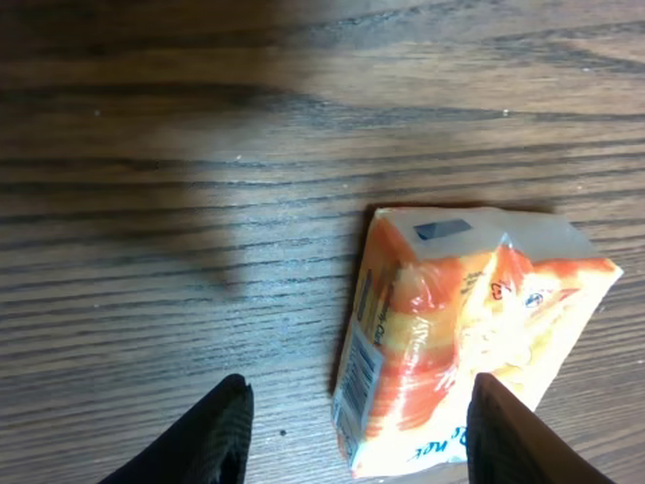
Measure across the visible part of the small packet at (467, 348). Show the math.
Actual span ≈ 5.5 cm
Opposite edges: (349, 323), (558, 368)
Apparent span = √((558 - 349)² + (368 - 323)²) = 214 px
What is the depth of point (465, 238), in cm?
9.4
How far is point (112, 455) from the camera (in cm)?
12.9
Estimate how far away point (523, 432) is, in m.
0.068
